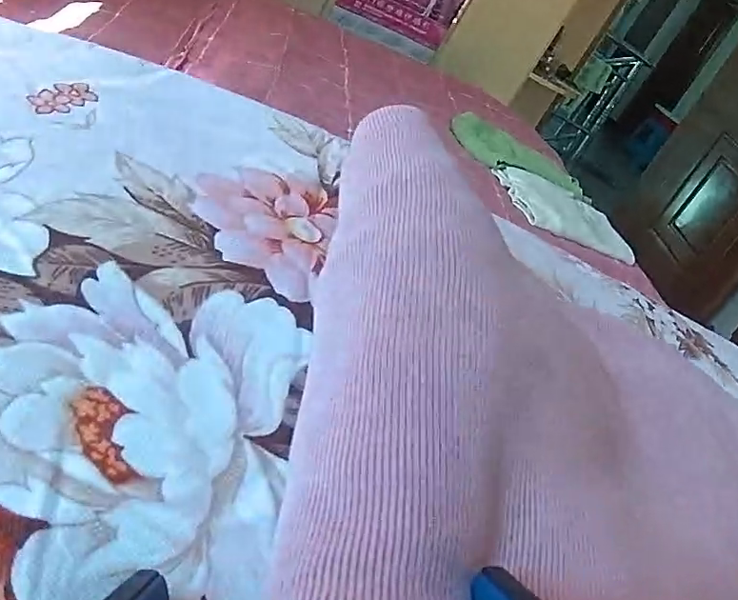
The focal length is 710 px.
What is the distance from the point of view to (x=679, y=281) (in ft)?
10.038

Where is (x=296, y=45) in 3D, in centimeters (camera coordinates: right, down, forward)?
(-14.8, -55.6, 147.2)

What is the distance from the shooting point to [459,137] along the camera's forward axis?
145.1cm

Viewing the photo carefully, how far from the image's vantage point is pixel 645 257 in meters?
3.289

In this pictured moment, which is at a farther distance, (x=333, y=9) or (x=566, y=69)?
(x=566, y=69)

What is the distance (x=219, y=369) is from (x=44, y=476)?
67 millimetres

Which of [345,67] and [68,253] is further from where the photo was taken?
[345,67]

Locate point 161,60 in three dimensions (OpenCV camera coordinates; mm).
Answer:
(-361, -442, 1198)

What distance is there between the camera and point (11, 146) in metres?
0.243

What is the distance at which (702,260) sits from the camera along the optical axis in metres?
2.971

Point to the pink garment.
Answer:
[488, 440]

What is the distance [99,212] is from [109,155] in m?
0.044

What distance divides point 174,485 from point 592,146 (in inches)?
201.32

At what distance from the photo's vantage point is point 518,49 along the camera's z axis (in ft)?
7.922

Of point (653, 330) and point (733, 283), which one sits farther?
point (733, 283)

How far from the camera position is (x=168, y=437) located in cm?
17.7

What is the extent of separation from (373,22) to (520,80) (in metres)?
0.573

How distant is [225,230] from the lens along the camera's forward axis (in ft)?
0.872
